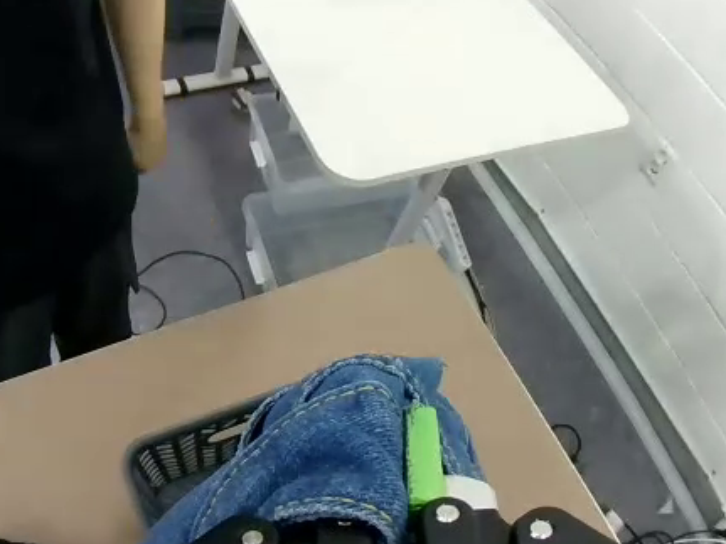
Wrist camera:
Query: Say the depth of the jeans at [325, 462]. (in metres) Digits only.
Result: 0.12
Query: Is the gap between the camera and pixel [497, 189] smaller than 1 m? (yes/no)
Result: no
Query: What's the range from the camera to pixel [214, 265] in metres? Digits only.
Result: 1.63
Query: Pixel [455, 389] to the jeans at [325, 462], how far in metres? Digits only.
Result: 0.51
Query: Which object lies further away from the lens, pixel [371, 320] or pixel [280, 265]?
Result: pixel [280, 265]
Query: How far off is pixel [416, 211] from whoever took this picture in metres? Digits only.
Result: 1.13
Query: Estimate the distance from the camera to pixel [172, 115]. (in metres) Digits only.
Result: 1.85
